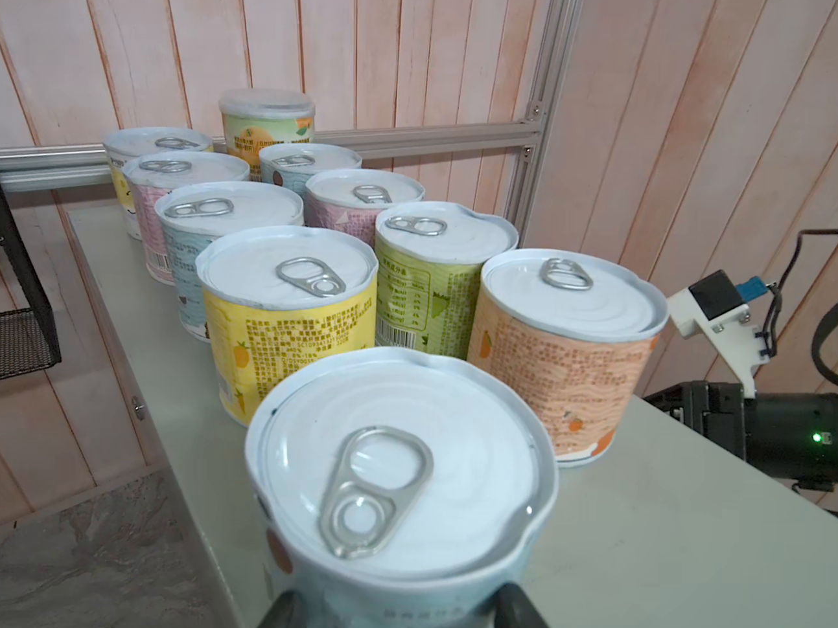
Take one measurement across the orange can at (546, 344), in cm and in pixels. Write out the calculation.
Actual span ≈ 6.9 cm
Edge pixels: (475, 312), (636, 385)
Span in pixels = √((636 − 475)² + (385 − 312)²) = 177 px
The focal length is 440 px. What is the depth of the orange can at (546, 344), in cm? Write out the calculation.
Depth = focal length × actual span / span in pixels = 440 × 6.9 / 177 = 17.2 cm
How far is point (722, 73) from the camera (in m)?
0.569
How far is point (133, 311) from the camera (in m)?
0.263
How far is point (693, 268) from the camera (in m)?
0.659
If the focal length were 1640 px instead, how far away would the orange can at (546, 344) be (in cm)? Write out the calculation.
Depth = focal length × actual span / span in pixels = 1640 × 6.9 / 177 = 63.9 cm
